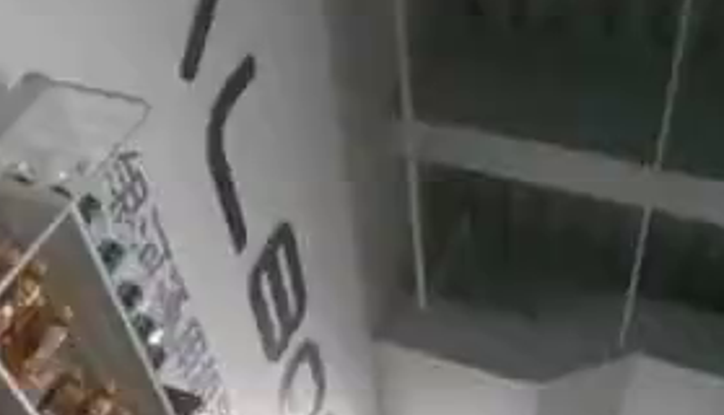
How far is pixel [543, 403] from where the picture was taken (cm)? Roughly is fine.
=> ~463 centimeters
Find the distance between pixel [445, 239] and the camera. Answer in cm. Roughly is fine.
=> ~527 centimeters
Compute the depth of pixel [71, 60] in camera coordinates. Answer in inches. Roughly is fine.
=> ~86 inches
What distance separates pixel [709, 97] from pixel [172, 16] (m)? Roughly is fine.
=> ~2.50 meters
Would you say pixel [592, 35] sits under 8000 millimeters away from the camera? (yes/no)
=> yes
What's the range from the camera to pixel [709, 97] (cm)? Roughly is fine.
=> ~393 centimeters
